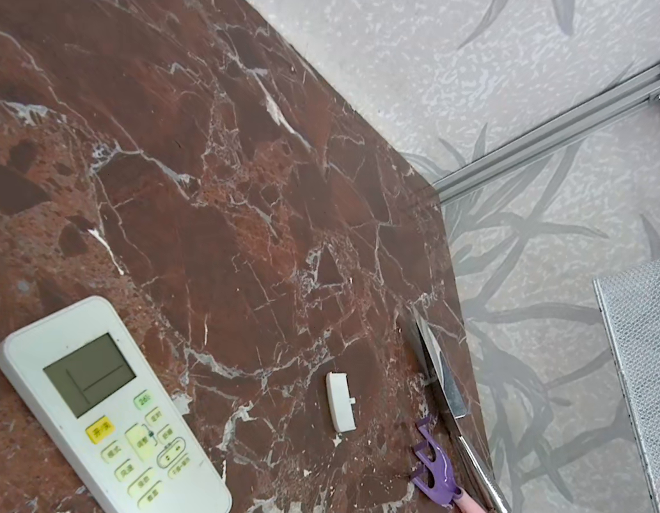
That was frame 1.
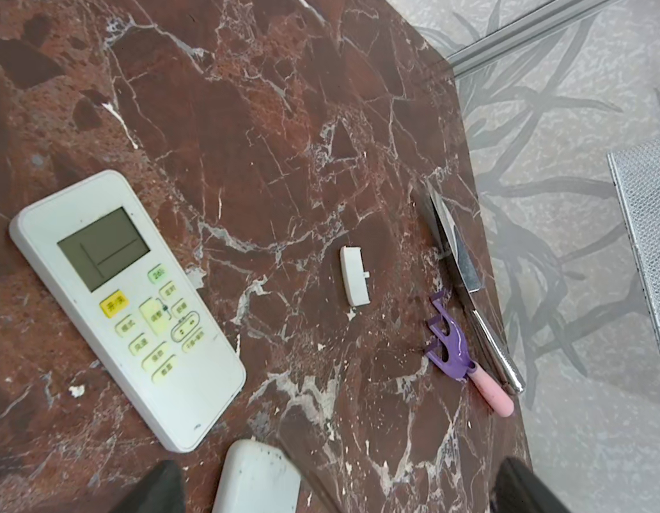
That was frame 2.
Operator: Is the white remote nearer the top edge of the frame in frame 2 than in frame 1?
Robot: yes
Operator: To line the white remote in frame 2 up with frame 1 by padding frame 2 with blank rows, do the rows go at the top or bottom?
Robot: top
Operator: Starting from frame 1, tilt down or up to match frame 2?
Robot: down
